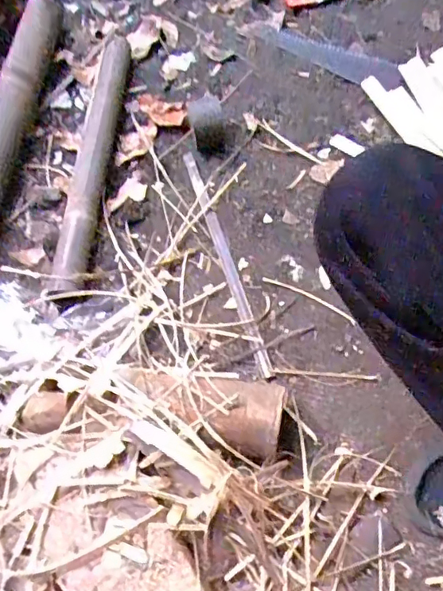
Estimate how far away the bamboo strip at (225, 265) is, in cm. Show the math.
Opposite edges: (188, 152), (269, 378)
Actual size ≈ 33.3 cm
Size in pixels = sqrt((269 - 188)^2 + (378 - 152)^2) = 240 px
Focal length ≈ 530 px
Distance from the camera = focal length * actual size / size in pixels = 530 * 33.3 / 240 = 73.5 cm
